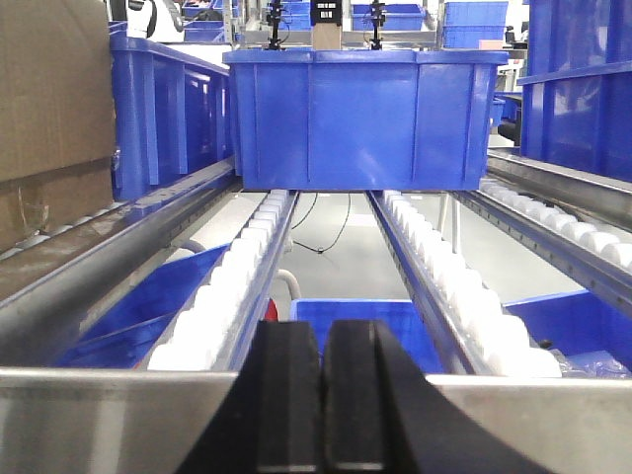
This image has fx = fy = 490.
depth to pixel column 99, row 290 - 34 cm
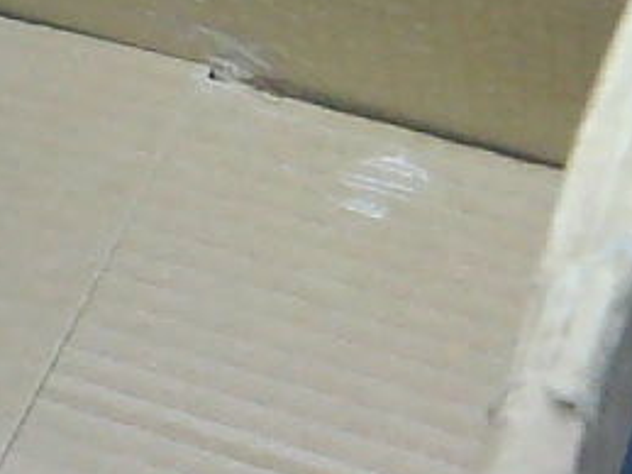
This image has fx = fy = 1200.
depth to pixel column 98, row 13 - 39 cm
